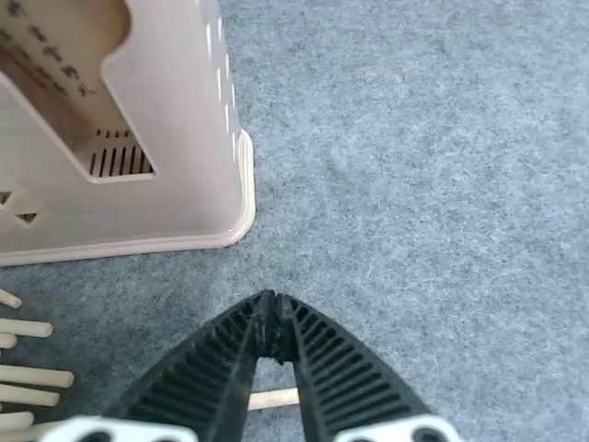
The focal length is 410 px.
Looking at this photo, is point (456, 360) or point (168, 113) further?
point (456, 360)

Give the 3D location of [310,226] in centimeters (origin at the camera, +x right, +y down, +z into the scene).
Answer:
(0.3, 0.3, 19.4)

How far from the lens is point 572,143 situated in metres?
0.219

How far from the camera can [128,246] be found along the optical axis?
18.3cm

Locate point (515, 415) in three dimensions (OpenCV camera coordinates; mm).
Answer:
(79, 73, 156)

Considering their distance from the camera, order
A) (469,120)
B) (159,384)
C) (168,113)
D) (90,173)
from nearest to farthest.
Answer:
(159,384), (168,113), (90,173), (469,120)

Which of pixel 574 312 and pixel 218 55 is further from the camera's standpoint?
pixel 574 312

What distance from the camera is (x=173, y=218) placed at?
0.549 feet

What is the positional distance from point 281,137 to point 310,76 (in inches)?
1.92

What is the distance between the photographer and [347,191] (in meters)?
0.204

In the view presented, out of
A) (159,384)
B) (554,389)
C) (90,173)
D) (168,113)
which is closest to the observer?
(159,384)

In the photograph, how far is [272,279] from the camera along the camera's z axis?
0.181 m

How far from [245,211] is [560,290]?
0.142 metres

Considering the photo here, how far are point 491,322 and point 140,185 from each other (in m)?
0.148

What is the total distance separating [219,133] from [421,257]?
0.105 metres

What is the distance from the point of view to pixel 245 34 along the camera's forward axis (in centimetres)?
26.1

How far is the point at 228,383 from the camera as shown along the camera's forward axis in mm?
88

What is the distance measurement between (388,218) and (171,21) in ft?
0.428

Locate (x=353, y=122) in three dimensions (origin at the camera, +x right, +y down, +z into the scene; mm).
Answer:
(26, -54, 226)

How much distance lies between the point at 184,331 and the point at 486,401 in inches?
4.77

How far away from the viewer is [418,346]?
0.549 ft

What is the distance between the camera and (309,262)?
18.5 centimetres

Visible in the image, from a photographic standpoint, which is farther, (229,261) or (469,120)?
(469,120)
